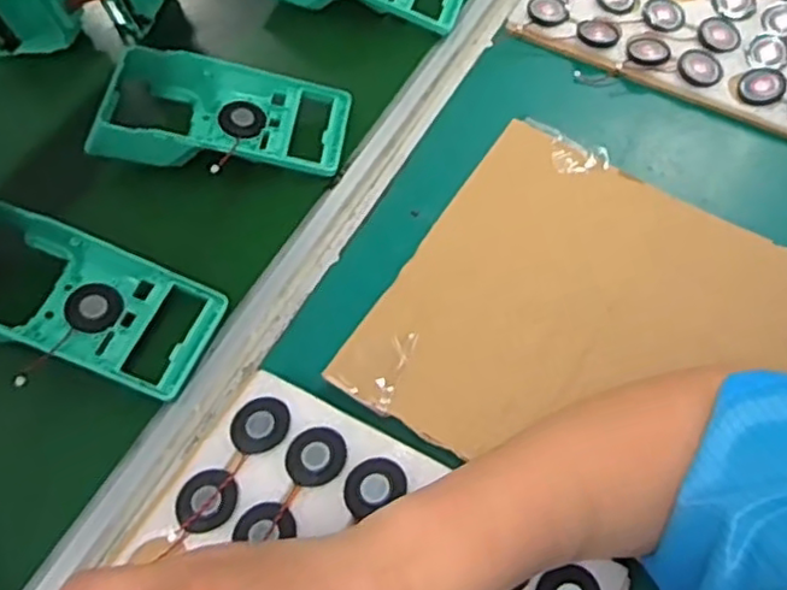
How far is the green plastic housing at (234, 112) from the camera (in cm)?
55.0
